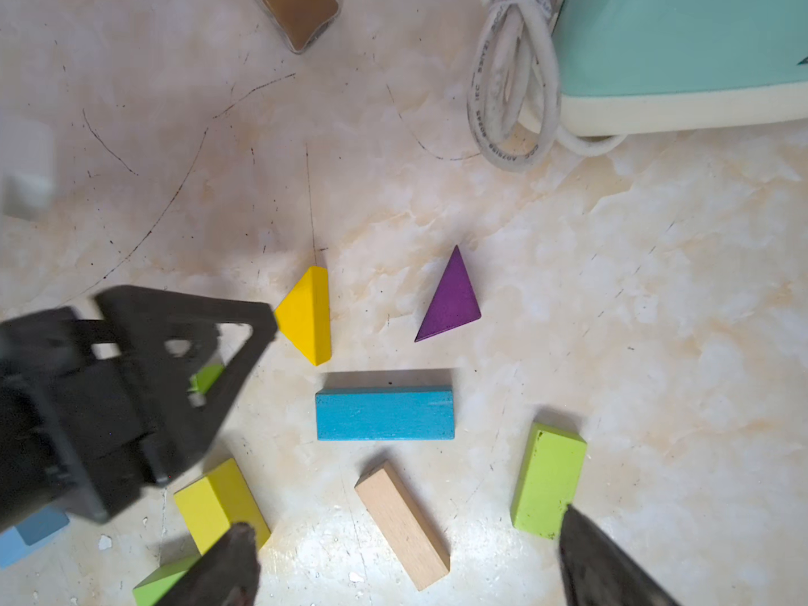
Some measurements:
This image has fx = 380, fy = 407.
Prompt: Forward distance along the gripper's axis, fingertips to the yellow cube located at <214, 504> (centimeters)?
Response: Roughly 11.0 cm.

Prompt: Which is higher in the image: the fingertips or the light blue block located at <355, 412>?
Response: The light blue block located at <355, 412>.

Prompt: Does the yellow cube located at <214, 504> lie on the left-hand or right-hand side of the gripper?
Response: Left.

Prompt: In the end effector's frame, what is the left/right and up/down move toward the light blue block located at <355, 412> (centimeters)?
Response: Left 3.7 cm / down 7.0 cm.

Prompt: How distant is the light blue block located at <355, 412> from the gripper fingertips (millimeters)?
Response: Roughly 156 mm.

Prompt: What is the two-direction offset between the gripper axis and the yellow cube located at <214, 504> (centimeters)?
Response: Left 12.8 cm / down 12.0 cm.

